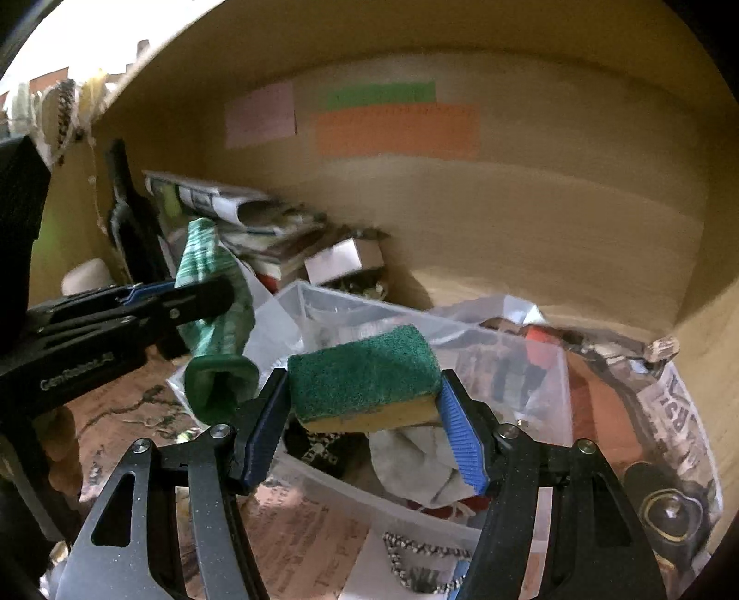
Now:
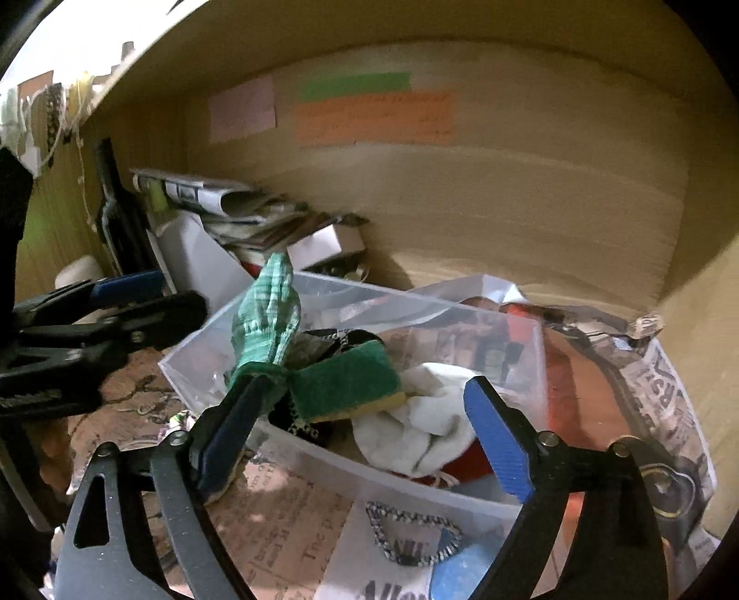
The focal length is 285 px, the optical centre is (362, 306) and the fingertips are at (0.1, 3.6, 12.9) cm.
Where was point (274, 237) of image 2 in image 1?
[292, 249]
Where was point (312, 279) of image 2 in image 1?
[330, 296]
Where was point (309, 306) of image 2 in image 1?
[326, 322]
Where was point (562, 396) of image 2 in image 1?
[580, 422]
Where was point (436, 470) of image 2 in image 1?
[454, 502]
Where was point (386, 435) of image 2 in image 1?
[406, 463]
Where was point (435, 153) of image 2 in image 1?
[458, 168]
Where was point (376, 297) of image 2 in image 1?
[395, 315]
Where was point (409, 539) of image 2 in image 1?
[425, 567]
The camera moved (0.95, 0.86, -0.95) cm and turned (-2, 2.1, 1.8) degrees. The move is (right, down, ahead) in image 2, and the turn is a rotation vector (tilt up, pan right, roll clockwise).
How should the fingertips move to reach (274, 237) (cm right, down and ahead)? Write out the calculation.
Match in image 1: (292, 249)
Lens distortion: small
Corrected for the turn = (292, 249) rotated by (2, -2.1, -1.8) degrees = (278, 240)
Disparity in x = 278 - 274 = 4 px, too small to triangulate
Estimated depth ≈ 32.3 cm
Right of the camera ≈ -10.6 cm
Down from the camera ≈ -8.3 cm
Offset = (right, down, depth) - fingertips = (-10.6, -8.3, 32.3) - (0.1, 3.6, 12.9) = (-10.7, -11.9, 19.4) cm
If I closed now, would that point be between the fingertips? no
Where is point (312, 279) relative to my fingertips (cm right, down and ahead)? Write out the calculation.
Match in image 1: (330, 296)
Lens distortion: small
Corrected for the turn = (330, 296) rotated by (2, -2.1, -1.8) degrees = (319, 287)
Disparity in y = 287 - 279 = 8 px, too small to triangulate
Estimated depth ≈ 27.4 cm
Right of the camera = (x - centre x) * depth / focal length = (312 - 362) * 27.4 / 285 = -4.8 cm
Down from the camera = (y - centre y) * depth / focal length = (279 - 306) * 27.4 / 285 = -2.6 cm
Offset = (right, down, depth) - fingertips = (-4.8, -2.6, 27.4) - (0.1, 3.6, 12.9) = (-4.9, -6.2, 14.5) cm
If I closed now, would that point be between the fingertips? no
